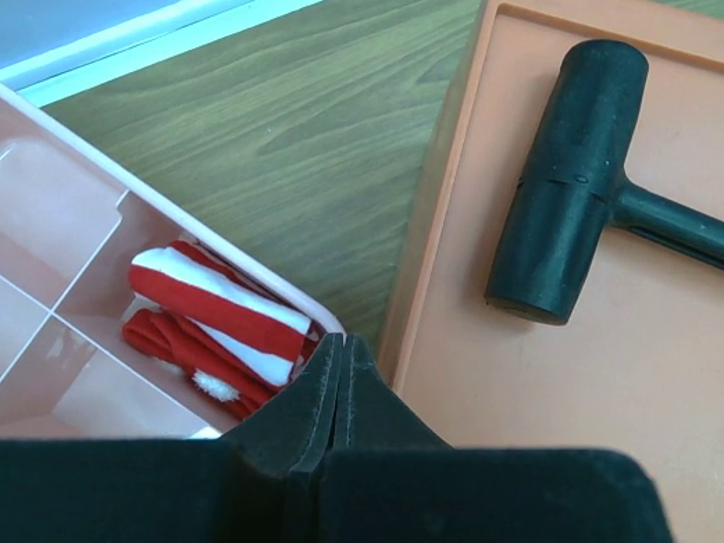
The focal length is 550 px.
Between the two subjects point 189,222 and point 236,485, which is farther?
point 189,222

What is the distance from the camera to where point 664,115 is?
6.04 inches

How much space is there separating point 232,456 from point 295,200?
10.45 inches

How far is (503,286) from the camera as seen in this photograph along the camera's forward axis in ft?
0.426

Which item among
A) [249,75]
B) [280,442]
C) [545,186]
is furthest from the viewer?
[249,75]

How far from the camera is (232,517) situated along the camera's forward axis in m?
0.040

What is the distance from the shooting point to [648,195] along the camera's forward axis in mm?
136

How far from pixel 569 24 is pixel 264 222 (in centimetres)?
18.5

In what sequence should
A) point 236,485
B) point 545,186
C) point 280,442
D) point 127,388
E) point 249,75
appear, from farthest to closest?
point 249,75, point 127,388, point 545,186, point 280,442, point 236,485

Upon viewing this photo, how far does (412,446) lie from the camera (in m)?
0.077

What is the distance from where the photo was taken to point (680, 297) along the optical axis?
0.147 meters

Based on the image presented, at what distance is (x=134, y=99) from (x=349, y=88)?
0.120m

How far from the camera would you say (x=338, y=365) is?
0.384 feet

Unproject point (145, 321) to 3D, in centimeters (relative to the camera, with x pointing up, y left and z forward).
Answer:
(-2.3, 9.7, 24.5)

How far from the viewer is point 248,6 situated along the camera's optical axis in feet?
1.032

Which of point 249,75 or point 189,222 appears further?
point 249,75

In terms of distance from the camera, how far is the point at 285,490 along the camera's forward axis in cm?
4.4

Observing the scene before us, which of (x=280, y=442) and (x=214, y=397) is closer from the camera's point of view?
(x=280, y=442)

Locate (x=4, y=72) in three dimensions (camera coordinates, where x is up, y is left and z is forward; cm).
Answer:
(11.1, 20.0, 30.6)

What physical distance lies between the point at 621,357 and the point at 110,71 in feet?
0.985

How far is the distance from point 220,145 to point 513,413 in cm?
22.5

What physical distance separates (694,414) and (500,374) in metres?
0.053

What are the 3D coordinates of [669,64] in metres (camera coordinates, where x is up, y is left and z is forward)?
(0.060, -0.089, 0.155)
